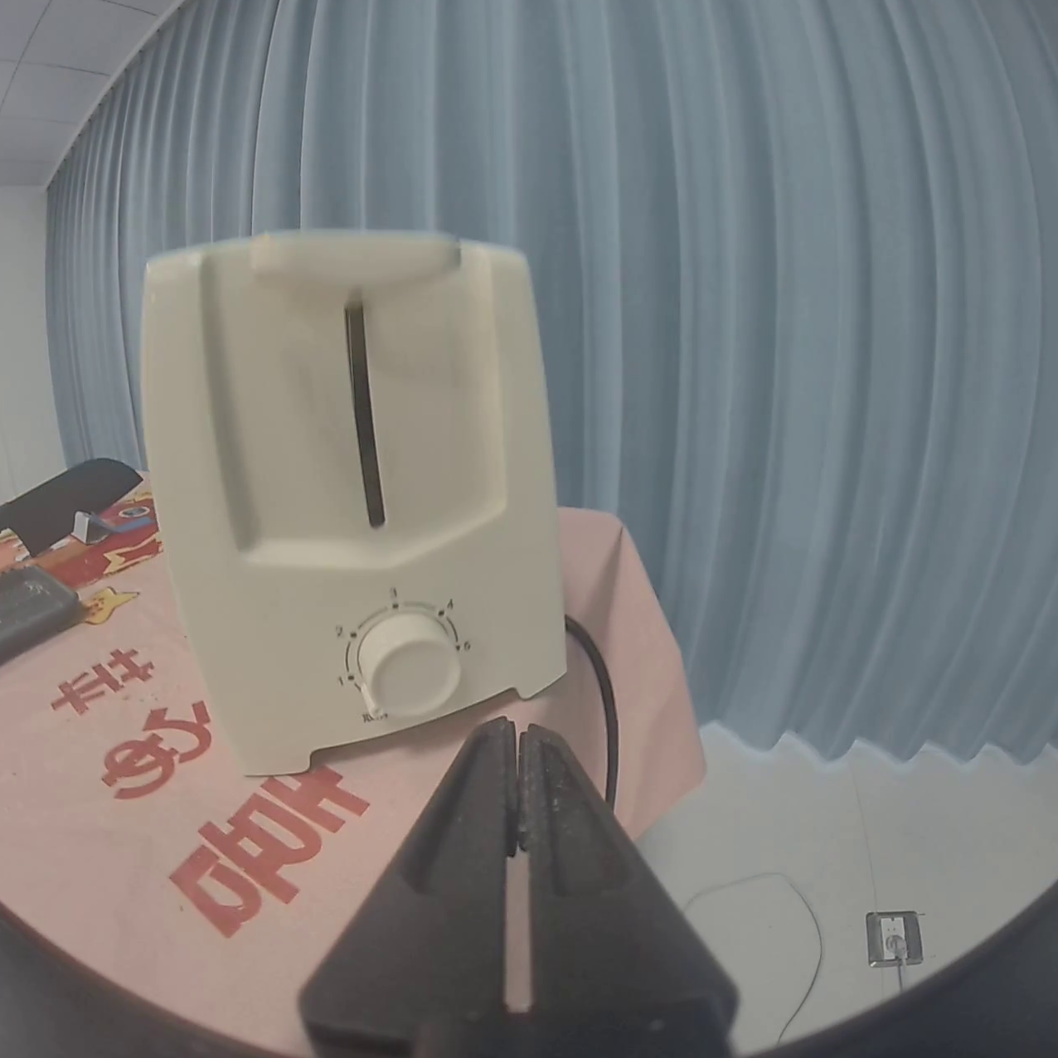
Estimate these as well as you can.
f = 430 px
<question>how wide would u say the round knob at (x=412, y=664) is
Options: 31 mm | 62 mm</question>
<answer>31 mm</answer>
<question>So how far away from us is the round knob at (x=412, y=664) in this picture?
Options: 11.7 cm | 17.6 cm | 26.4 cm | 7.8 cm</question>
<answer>11.7 cm</answer>
